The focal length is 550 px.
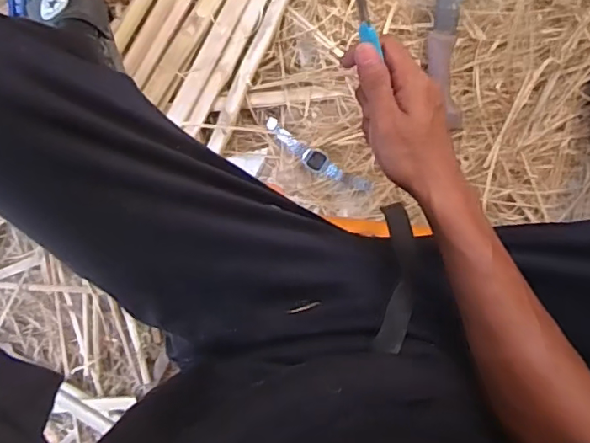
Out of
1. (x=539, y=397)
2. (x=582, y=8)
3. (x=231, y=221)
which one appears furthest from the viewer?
(x=582, y=8)

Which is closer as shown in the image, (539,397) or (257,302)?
(539,397)

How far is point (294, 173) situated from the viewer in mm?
826

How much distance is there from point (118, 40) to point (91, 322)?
1.416 ft

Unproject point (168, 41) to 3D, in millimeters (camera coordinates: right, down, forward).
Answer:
(-180, -256, 781)

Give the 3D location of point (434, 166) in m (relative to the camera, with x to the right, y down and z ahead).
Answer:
(0.102, -0.040, 0.399)

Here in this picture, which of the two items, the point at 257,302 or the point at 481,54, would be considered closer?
the point at 257,302

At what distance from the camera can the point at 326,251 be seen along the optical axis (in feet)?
1.493

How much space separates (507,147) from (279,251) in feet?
1.472

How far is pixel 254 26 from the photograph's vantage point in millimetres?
774

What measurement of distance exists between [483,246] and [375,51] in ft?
0.533

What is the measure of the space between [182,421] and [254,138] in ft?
1.820

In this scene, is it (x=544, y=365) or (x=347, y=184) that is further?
(x=347, y=184)

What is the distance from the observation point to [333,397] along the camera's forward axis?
1.225ft

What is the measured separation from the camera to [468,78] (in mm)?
757

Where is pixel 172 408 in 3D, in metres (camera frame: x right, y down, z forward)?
(-0.077, 0.117, 0.342)

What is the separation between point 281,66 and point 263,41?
1.68 inches

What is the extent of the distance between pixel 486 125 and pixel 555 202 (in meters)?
0.151

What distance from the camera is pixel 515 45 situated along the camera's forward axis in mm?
727

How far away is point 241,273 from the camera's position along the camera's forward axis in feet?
1.473

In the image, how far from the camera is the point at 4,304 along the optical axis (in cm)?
87.9

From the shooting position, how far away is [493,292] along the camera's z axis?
0.401 metres

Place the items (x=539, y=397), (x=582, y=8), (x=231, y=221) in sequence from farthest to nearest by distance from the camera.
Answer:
(x=582, y=8) → (x=231, y=221) → (x=539, y=397)
